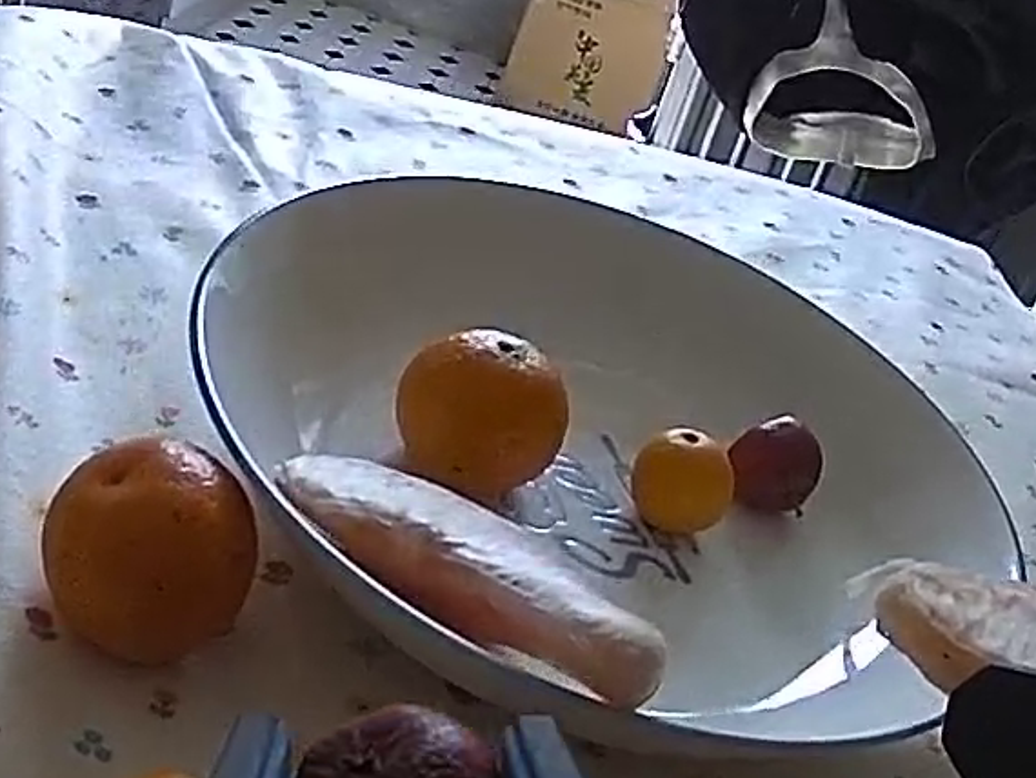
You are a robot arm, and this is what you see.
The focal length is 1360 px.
Looking at the picture, what's the actual width of the small orange fruit @ (149,522)? No need to be exact. 4cm.
The white bowl and the small orange fruit @ (149,522): which one is nearer to the camera? The small orange fruit.
